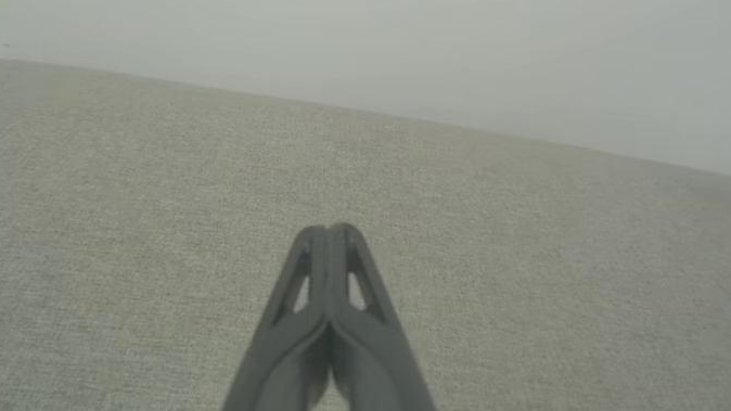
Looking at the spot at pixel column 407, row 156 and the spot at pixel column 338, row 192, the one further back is the spot at pixel column 407, row 156.
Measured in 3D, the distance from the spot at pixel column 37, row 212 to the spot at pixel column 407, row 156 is 25.2 cm.
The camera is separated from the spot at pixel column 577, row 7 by 61.4 cm.
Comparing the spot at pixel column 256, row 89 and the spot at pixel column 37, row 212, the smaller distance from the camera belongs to the spot at pixel column 37, row 212.
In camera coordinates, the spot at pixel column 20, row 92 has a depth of 39.9 cm.
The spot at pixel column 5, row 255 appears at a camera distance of 25.5 cm.
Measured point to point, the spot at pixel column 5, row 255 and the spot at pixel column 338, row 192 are 18.8 cm apart.
